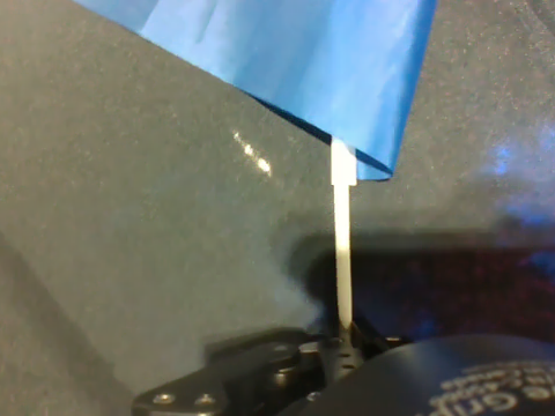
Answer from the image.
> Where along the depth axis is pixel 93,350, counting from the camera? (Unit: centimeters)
The depth is 21.5 cm.
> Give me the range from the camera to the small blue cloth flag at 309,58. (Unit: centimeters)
The small blue cloth flag at 309,58 sits about 20.2 cm away.
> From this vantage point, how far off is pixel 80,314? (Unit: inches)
That's 8.4 in.
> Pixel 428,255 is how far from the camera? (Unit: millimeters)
Maybe 212 mm.
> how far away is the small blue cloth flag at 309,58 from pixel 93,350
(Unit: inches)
Around 5.8 in.
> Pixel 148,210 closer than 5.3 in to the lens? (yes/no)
no
